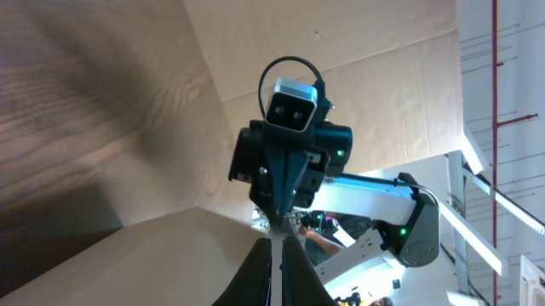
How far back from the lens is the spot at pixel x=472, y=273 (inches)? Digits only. 159.4
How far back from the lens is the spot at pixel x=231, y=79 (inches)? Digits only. 36.7
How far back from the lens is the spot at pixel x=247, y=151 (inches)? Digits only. 11.3
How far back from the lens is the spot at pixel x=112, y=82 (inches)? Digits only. 16.1
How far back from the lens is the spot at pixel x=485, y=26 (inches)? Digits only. 112.6
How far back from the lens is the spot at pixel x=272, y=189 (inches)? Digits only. 9.6
